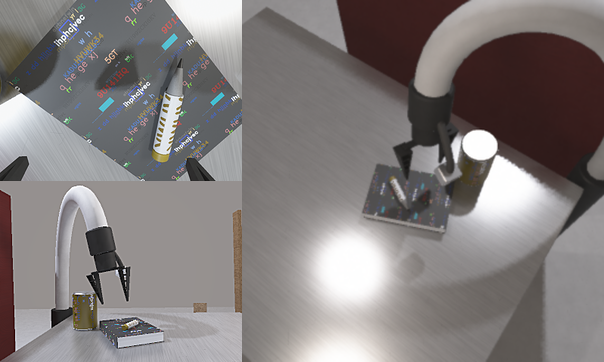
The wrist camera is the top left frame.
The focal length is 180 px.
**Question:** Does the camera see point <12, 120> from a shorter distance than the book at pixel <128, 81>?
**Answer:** No

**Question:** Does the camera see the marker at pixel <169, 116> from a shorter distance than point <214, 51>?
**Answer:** Yes

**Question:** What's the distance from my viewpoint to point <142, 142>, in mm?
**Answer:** I'd say 155 millimetres.

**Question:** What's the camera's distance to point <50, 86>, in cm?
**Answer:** 12.9 centimetres, roughly.

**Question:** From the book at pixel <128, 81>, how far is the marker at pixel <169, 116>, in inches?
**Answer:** 1.6 inches

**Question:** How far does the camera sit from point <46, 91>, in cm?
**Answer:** I'd estimate 13.0 centimetres.

